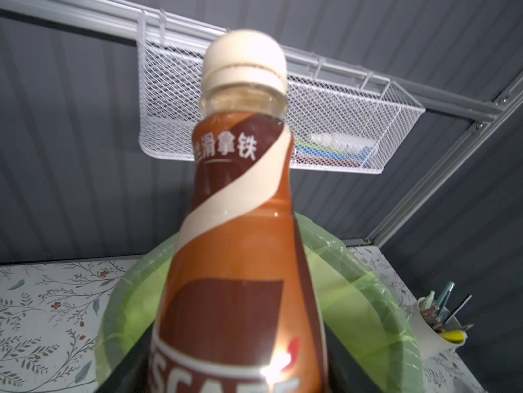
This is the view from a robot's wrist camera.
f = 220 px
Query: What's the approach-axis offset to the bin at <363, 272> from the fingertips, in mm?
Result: About 135 mm along the axis.
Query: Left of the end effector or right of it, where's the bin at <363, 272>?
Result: Right.
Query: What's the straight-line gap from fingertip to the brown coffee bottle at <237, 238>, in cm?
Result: roughly 4.9 cm
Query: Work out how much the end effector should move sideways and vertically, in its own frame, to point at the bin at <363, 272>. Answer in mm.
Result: Move 156 mm right and 106 mm down.
